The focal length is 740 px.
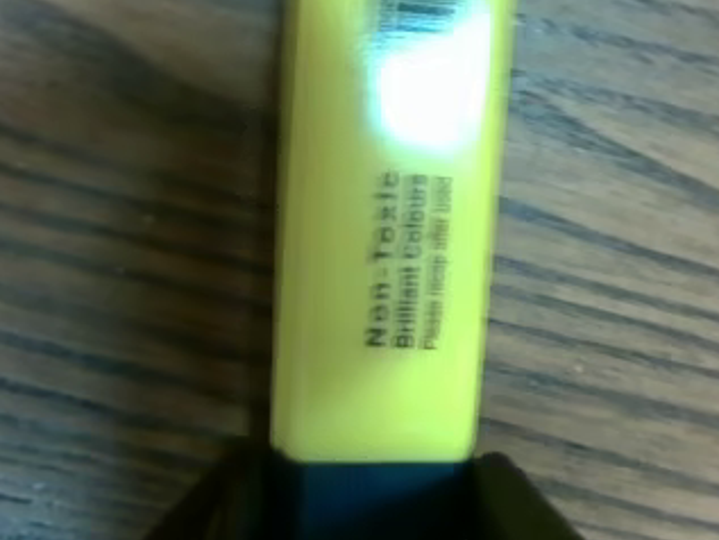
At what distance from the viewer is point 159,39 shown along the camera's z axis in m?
0.09

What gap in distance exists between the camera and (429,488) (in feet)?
0.27

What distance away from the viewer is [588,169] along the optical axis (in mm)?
100

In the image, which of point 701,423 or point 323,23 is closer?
point 323,23

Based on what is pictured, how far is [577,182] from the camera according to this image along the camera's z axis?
100 mm

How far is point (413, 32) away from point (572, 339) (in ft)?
0.17

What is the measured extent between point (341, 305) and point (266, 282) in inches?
0.80

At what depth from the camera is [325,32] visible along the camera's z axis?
0.08m

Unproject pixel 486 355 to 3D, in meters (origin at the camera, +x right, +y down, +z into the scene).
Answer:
(0.018, 0.012, 0.102)

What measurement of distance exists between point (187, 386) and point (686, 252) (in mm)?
71

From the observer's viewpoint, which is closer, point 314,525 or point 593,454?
point 314,525

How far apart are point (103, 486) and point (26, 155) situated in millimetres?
44

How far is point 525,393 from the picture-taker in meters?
0.10

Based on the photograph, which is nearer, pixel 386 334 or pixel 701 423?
pixel 386 334

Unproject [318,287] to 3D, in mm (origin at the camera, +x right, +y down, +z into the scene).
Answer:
(-4, 2, 79)

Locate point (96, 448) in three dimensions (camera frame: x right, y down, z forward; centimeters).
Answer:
(-3.4, 2.3, 9.8)

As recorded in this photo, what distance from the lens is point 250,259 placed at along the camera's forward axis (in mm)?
96

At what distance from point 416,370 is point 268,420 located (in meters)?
0.03

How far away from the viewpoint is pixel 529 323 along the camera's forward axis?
102 mm

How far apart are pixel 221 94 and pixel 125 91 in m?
0.01

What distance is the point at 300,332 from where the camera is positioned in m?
0.08
